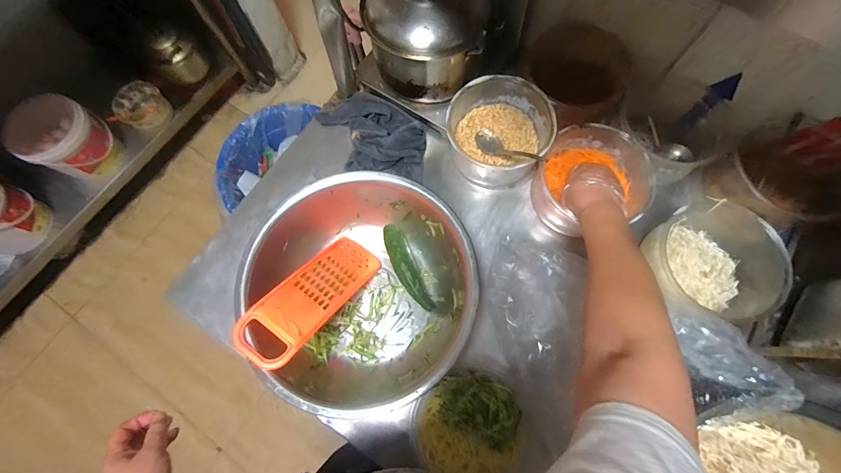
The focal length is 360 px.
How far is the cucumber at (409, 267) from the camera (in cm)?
59.1
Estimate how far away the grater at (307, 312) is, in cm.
53.9
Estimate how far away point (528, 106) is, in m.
0.579
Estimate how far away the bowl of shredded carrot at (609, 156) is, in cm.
60.5
